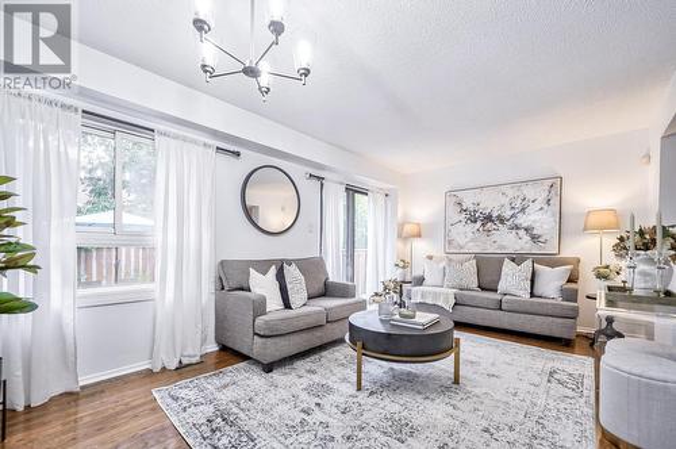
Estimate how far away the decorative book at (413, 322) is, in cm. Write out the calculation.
Endpoints: (392, 316), (438, 322)
Actual span ≈ 36.1 cm
Span in the image = √((438 - 392)² + (322 - 316)²) = 46 px
Focal length ≈ 310 px
Distance from the camera = focal length · actual span / span in the image = 310 · 36.1 / 46 = 243.3 cm
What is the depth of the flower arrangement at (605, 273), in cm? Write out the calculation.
Endpoints: (592, 272), (621, 272)
Actual span ≈ 29.2 cm
Span in the image = 621 - 592 = 29 px
Distance from the camera = focal length · actual span / span in the image = 310 · 29.2 / 29 = 312.1 cm
